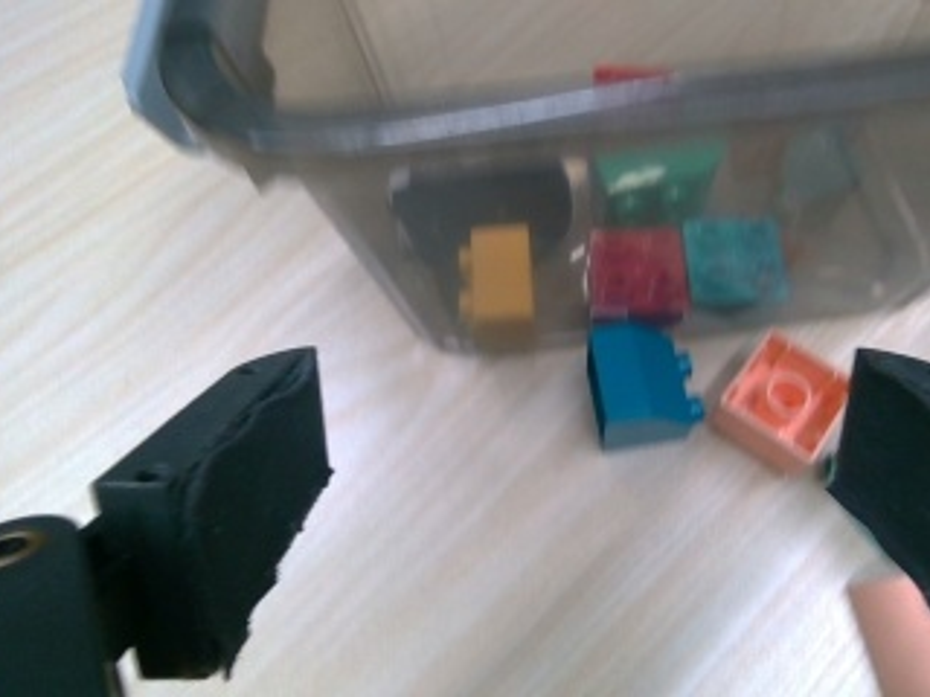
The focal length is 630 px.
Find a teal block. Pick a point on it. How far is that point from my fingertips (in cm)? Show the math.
Where the fingertips would meet: at (582, 391), depth ~ 11.4 cm
Teal block: at (730, 245), depth ~ 16.6 cm
Forward = object depth - fingertip depth = 16.6 - 11.4 = 5.2 cm
Right of the fingertips ~ 4.4 cm
Down from the fingertips ~ -3.5 cm
Straight-line distance = sqrt(forward**2 + right**2 + down**2) = sqrt(5.2**2 + 4.4**2 + (-3.5)**2) = 7.7 cm
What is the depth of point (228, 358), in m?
0.237
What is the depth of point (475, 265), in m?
0.168
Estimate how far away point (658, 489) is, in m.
0.207
